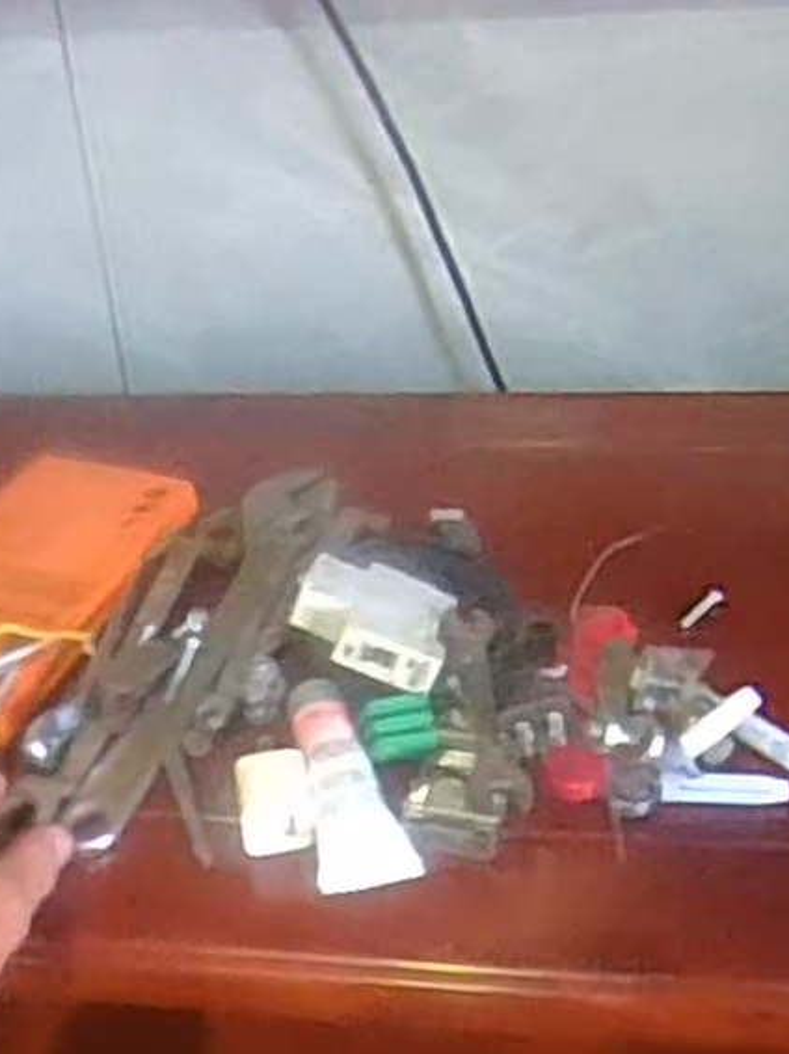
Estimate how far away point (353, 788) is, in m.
0.538
